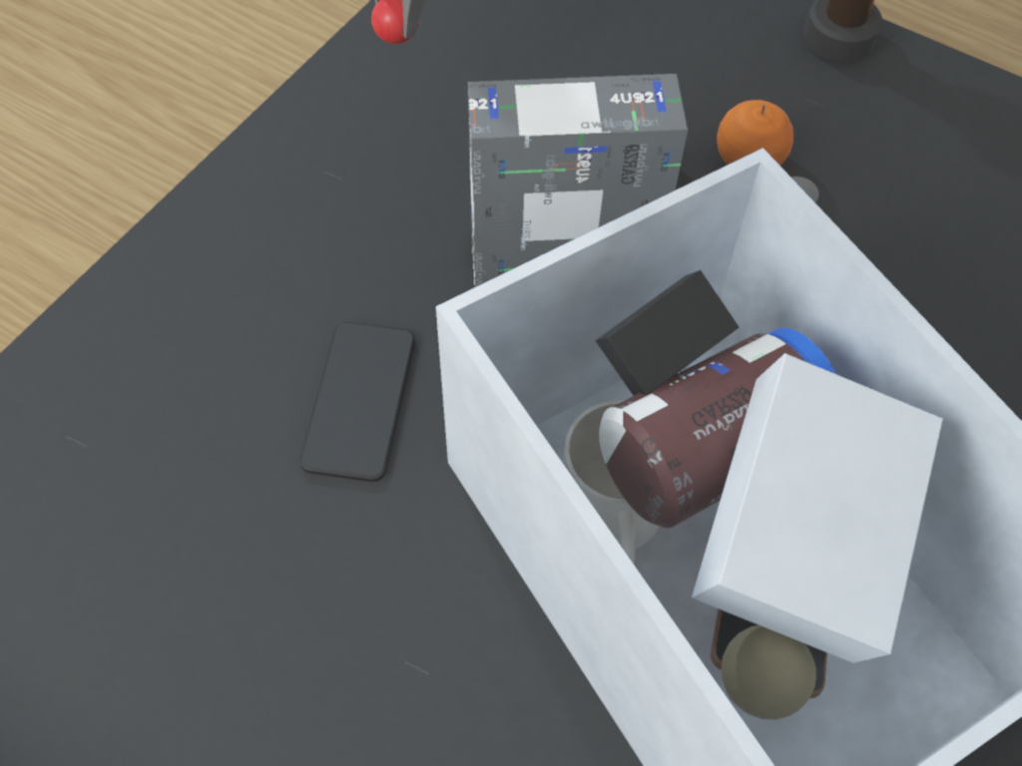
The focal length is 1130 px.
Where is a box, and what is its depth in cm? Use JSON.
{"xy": [667, 333], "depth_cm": 73.9}
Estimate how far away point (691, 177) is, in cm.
105.7
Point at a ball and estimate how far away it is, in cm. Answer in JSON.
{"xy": [767, 673], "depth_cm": 66.8}
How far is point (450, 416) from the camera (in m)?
0.819
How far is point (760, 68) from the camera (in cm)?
113.0
